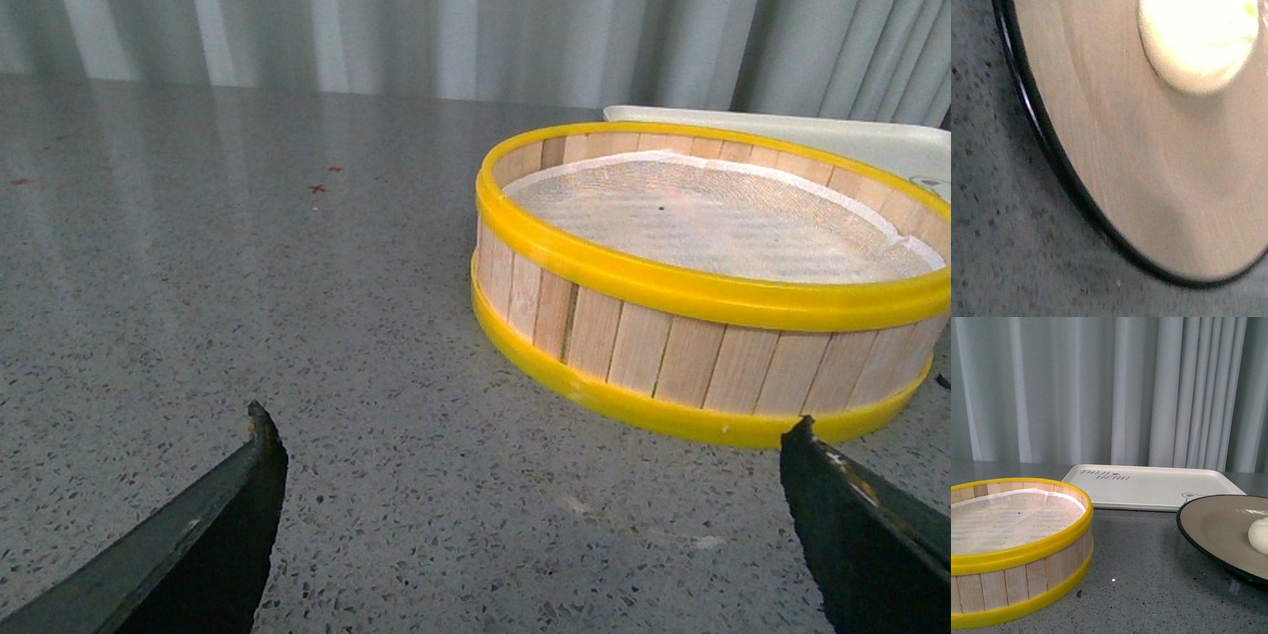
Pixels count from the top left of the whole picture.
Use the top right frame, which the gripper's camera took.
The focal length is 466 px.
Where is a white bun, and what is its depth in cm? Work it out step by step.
Position in the image: (1200, 21)
Opposite edges: (1139, 20), (1258, 20)
Apparent size = 1258 - 1139 = 119 px
Physical size ~ 4.6 cm
Depth = focal length * physical size / apparent size = 466 * 4.6 / 119 = 18.0 cm
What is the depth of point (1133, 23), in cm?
19.2
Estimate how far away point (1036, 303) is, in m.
0.175
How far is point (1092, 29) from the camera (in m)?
0.170
